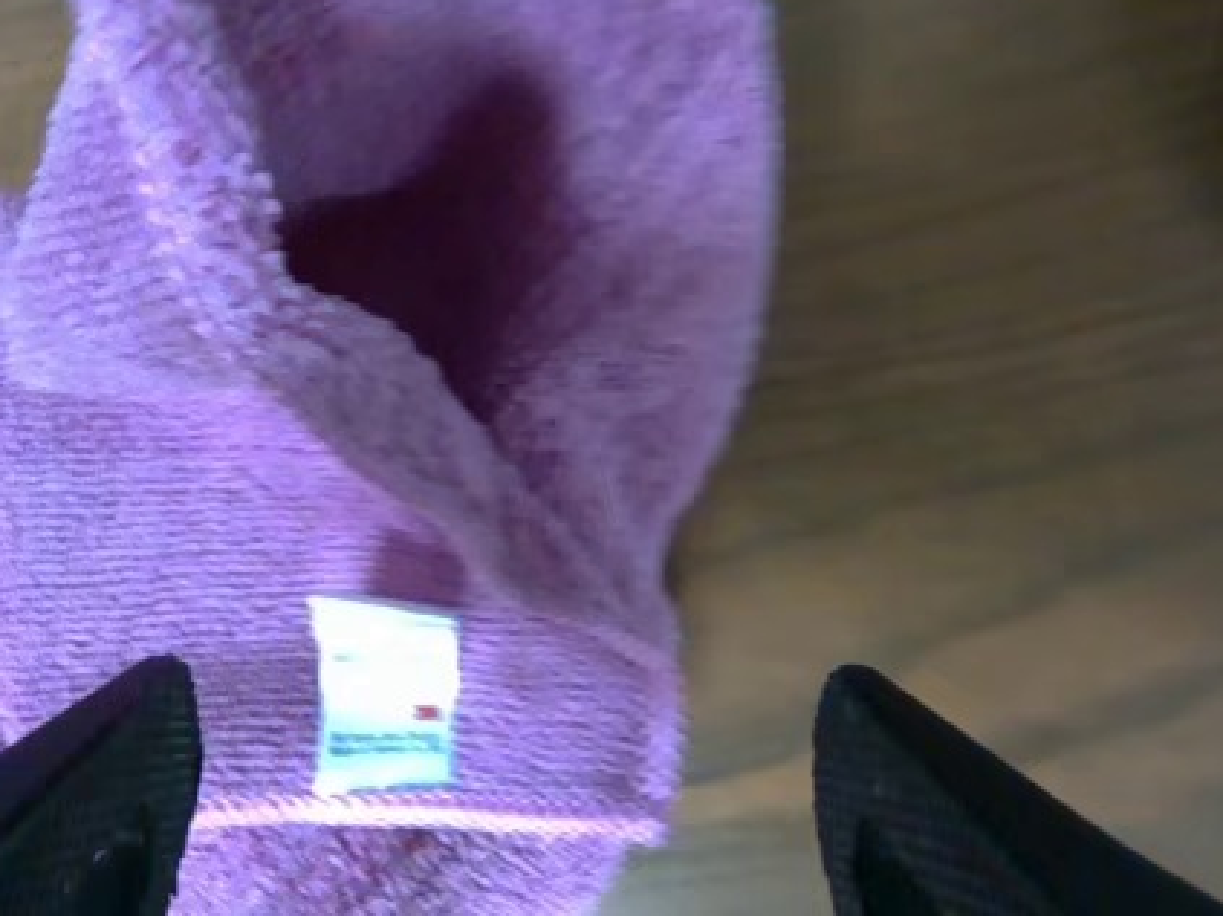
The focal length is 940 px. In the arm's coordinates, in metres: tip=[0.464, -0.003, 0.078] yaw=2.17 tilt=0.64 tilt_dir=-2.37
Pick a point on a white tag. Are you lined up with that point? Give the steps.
White tag: at (383, 642)
Spot straight below the gripper: (541, 685)
Error right in the picture ≈ -0.024 m
Error up in the picture ≈ 0.006 m
Picture right, in the arm's axes = (cos(yaw), sin(yaw)) = (cos(2.17), sin(2.17)) = (-0.564, 0.826)
Picture up, in the arm's axes = (-sin(yaw), cos(yaw)) = (-0.826, -0.564)
Move = error right · picture right + error up · picture up = -0.024 · (-0.564, 0.826) + 0.006 · (-0.826, -0.564) = (0.009, -0.023) m
Target = tip + move = (0.464, -0.003) + (0.009, -0.023) = (0.473, -0.026) m
Length of the move = √(0.009² + (-0.023)²) = 0.025 m
Lined up (within 0.02 m)? 0.025 ≥ 0.02, so no
